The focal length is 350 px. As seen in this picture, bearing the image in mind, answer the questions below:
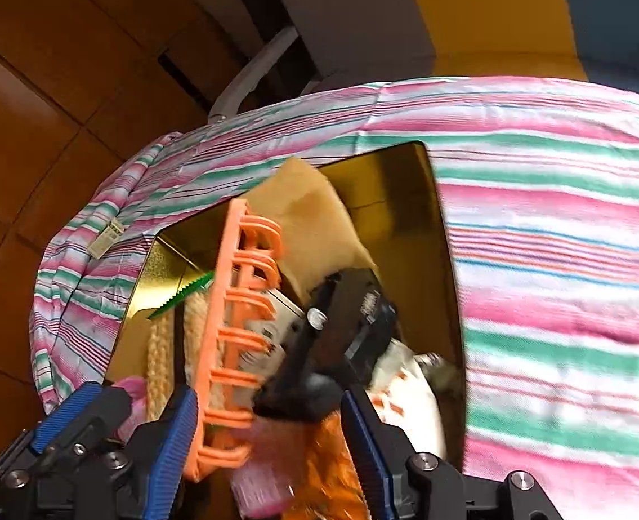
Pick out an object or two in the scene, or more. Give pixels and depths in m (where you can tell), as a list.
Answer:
- black clip (347, 335): 0.152 m
- tin (437, 222)
- orange rack (235, 329): 0.146 m

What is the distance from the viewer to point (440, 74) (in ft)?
2.31

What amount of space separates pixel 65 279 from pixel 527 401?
2.222 feet

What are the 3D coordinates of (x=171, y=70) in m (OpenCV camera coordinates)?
(-0.507, -0.722, 1.061)

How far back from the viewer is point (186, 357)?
0.17 metres

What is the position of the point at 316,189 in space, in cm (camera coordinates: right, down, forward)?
(-0.1, -4.2, 20.3)

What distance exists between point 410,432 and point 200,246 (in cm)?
28.3

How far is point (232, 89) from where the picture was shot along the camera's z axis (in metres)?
0.74

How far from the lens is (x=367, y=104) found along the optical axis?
1.221 feet

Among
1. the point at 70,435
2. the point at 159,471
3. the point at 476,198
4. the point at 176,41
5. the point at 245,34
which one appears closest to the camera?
the point at 159,471

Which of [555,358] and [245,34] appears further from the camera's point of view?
[245,34]

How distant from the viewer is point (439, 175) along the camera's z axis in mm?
268

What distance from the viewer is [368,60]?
849mm

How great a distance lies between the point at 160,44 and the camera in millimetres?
1002

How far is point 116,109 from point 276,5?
1.997 ft

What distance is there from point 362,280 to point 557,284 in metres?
0.13

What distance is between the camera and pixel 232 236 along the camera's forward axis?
0.521 ft

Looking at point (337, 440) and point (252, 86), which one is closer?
point (337, 440)
